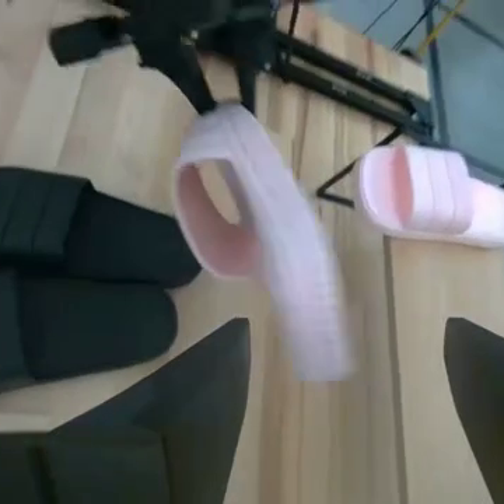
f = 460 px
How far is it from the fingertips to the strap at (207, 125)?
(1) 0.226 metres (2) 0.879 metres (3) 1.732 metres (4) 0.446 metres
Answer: 1
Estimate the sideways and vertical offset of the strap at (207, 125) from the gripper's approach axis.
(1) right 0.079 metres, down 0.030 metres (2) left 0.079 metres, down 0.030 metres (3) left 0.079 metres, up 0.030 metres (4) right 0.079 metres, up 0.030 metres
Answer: 3
